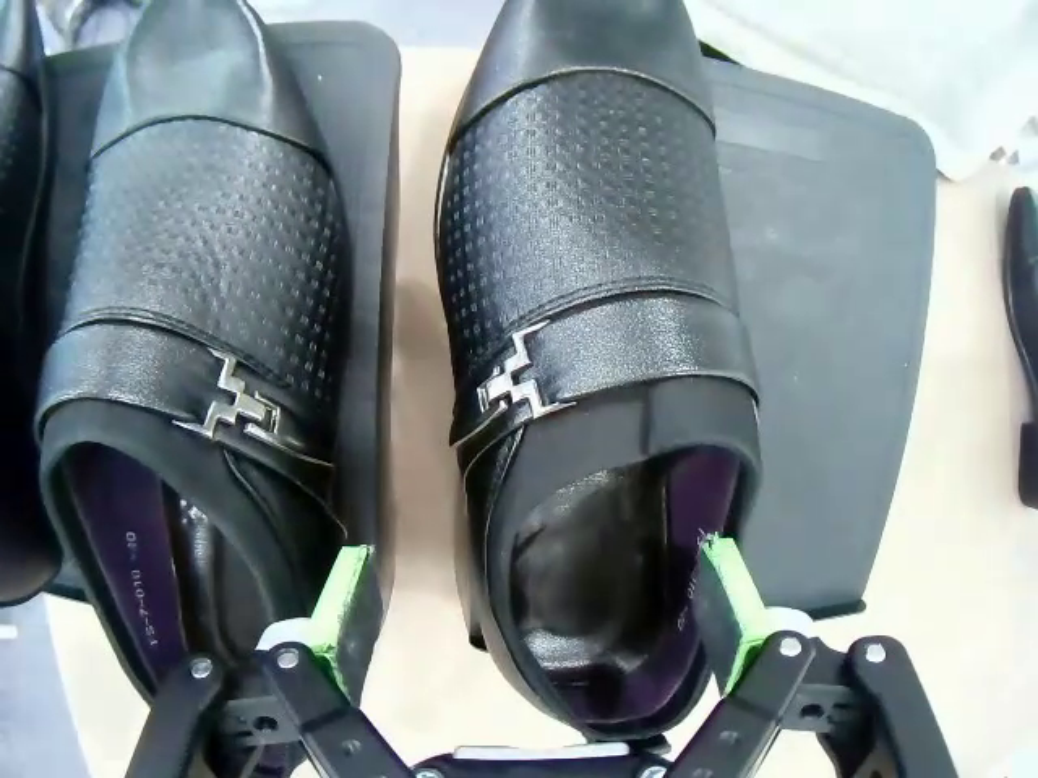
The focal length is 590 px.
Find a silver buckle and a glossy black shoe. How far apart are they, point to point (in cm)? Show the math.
Silver buckle: pixel (253, 406), depth ≈ 13.7 cm
Glossy black shoe: pixel (604, 433), depth ≈ 13.3 cm
Difference across the image ≈ 8.6 cm
Depth difference = 13.7 - 13.3 = 0.4 cm
Total distance = √(difference across the image² + depth difference²) = √(8.6² + 0.4²) = 8.6 cm
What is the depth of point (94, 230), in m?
0.138
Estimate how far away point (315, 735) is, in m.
0.076
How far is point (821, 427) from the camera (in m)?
0.237
